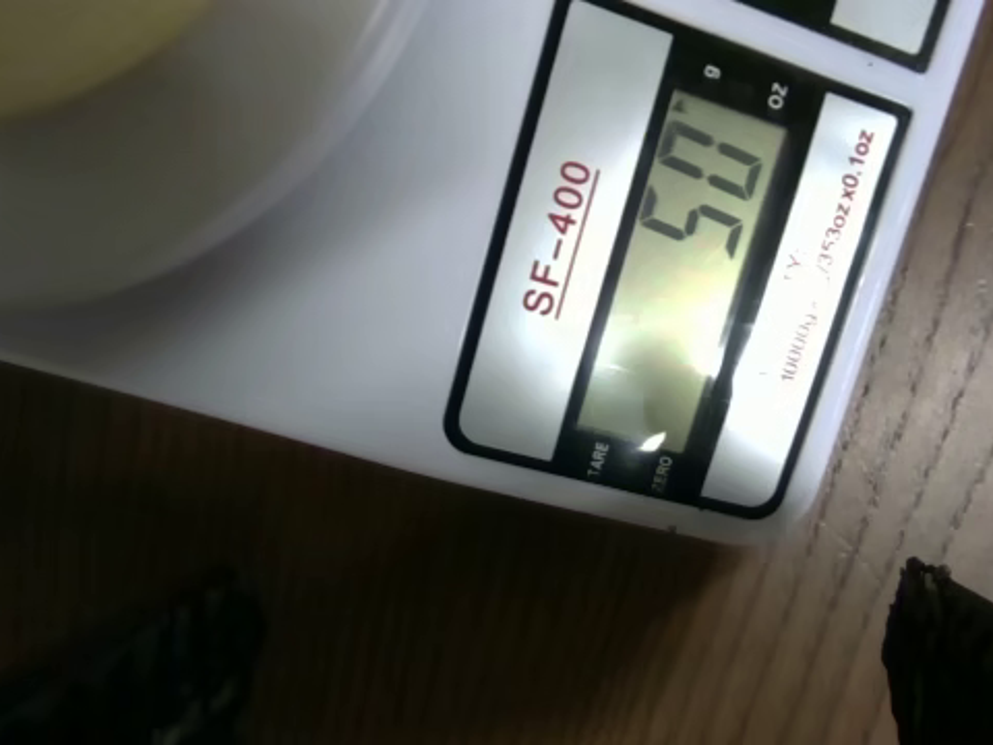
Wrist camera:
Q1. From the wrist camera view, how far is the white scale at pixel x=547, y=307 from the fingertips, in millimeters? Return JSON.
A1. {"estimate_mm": 44}

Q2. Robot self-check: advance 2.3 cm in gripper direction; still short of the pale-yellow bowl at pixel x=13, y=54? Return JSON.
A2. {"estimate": false}

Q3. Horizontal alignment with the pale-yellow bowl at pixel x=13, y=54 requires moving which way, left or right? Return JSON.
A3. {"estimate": "left"}

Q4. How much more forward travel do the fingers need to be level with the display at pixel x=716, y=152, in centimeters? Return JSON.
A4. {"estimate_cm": 3.3}

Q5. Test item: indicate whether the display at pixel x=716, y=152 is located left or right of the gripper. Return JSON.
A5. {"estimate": "right"}

